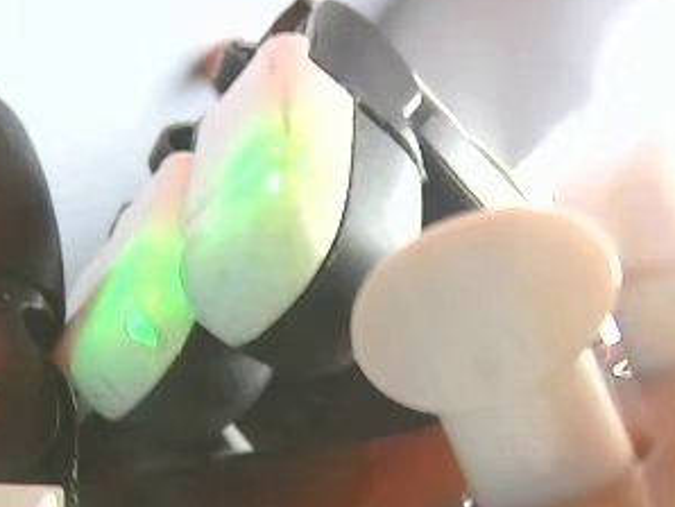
For this image, determine the depth of the spot at pixel (522, 16). I need it in millimetres. No need to be exact. Digits only.

392

Measure the straight-line distance from the spot at pixel (467, 55) to the spot at pixel (408, 21). I need it in millimetres. No need to be exact. Digits only.

40

So how far away from us is the spot at pixel (501, 105) in this picture? I need it in millimetres. No need to be exact. Digits only.

417

What's the distance from my viewpoint to the spot at pixel (408, 21)? I need it in millimetres. No need to be exact. Digits only.

432

The spot at pixel (605, 19) is how far from the camera? I need it in millimetres. No need to be exact. Digits only.

368

Is the spot at pixel (492, 48) at less than 610 mm from the camera? Yes or no?

yes

Which is farther away in this picture, the spot at pixel (660, 3) or the spot at pixel (467, 55)?

spot at pixel (467, 55)

Based on this photo, what's the distance between the spot at pixel (501, 105) and the spot at pixel (605, 19)? I need it in millimetres. No need to be exact. Digits only.

67

